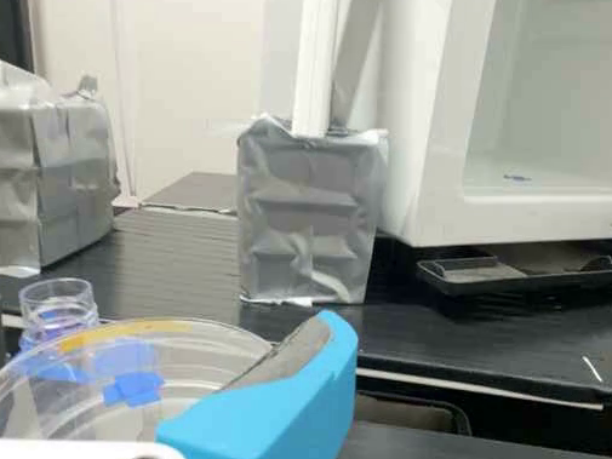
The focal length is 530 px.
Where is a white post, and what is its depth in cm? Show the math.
Pixel: (310, 55)
Opposite edges: (299, 58), (334, 61)
Span in the image = √((334 − 299)² + (61 − 58)²) = 35 px
Actual span ≈ 2.1 cm
Depth = focal length × actual span / span in the image = 530 × 2.1 / 35 = 31.8 cm
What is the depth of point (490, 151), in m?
0.663
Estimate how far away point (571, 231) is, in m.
0.419
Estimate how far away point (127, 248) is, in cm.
44.5
